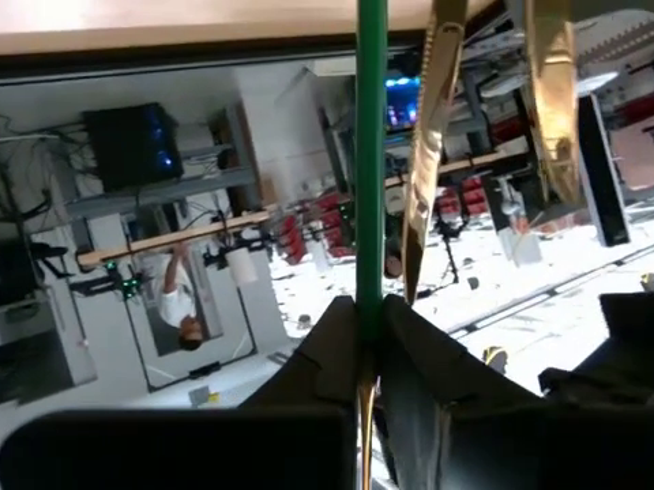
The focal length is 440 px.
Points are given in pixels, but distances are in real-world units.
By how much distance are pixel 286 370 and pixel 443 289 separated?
13.796 ft

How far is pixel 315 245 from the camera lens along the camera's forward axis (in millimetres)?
4015

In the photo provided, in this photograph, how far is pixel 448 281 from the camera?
4116 mm

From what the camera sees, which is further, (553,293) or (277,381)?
(553,293)

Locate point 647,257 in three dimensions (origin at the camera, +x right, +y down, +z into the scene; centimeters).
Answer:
(324.2, 13.2, 451.8)

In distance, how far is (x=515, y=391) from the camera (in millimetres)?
63

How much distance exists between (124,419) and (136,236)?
331.1 cm

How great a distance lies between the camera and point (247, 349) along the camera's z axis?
388.6cm

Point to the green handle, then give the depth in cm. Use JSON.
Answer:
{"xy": [368, 306], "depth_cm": 9.6}

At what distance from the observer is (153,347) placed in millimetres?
3496

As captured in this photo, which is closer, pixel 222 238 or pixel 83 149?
pixel 83 149

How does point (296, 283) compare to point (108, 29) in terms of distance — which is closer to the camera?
point (108, 29)

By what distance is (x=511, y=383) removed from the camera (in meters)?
0.065

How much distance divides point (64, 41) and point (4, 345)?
2993 millimetres

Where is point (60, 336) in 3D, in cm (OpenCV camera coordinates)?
(-169.6, 58.6, 275.4)

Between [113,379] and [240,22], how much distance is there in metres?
3.585

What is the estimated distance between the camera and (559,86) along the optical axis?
5.87 inches

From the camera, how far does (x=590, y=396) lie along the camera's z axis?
0.688 ft
